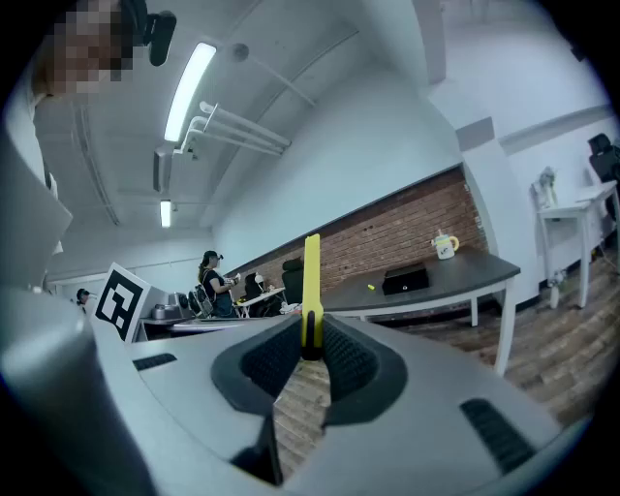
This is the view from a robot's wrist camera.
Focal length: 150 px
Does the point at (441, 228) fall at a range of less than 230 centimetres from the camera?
yes
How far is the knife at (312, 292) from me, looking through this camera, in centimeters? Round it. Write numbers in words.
twelve centimetres
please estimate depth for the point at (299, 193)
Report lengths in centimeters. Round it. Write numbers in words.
one hundred eighty-five centimetres
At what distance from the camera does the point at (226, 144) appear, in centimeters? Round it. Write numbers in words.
one hundred ninety centimetres
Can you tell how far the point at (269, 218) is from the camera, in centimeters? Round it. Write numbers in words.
two hundred twenty-eight centimetres
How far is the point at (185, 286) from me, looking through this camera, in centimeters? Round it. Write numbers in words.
three hundred twelve centimetres
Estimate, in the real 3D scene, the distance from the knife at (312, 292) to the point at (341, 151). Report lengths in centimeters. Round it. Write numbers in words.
one hundred seventy-four centimetres
